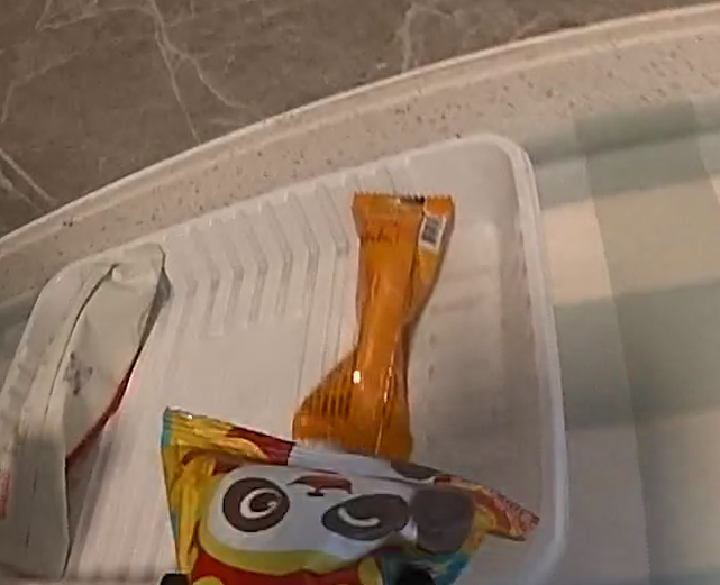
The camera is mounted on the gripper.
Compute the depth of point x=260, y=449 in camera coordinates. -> 125mm
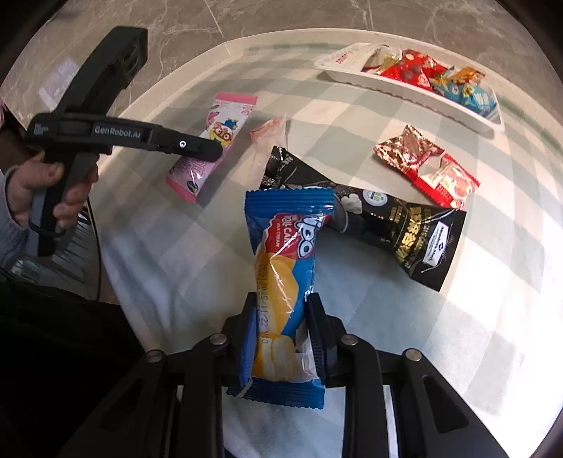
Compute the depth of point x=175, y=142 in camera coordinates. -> 139mm
